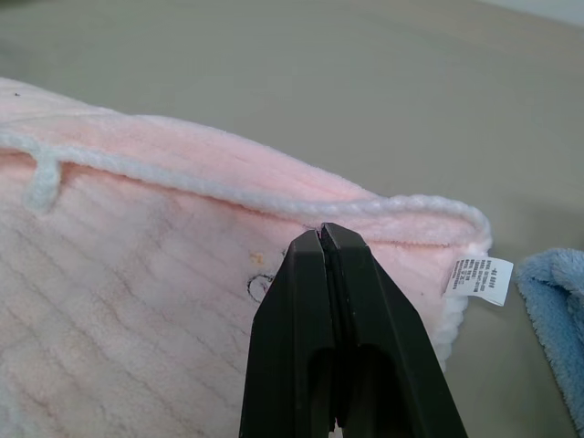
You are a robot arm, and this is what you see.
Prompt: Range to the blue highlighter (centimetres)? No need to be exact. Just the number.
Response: blue highlighter not visible

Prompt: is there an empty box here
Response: nope

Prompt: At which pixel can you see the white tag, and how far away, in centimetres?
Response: column 479, row 278, 17 cm

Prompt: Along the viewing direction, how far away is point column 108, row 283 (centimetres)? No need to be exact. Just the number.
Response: 16

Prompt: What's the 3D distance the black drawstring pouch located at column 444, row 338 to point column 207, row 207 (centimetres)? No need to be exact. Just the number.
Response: not in view

